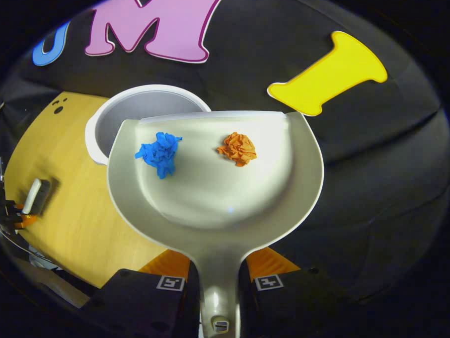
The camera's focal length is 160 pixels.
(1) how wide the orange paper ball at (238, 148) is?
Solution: Around 3.7 cm
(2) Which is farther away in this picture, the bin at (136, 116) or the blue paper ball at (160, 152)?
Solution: The bin
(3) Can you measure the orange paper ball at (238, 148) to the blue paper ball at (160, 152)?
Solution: Around 8.4 cm
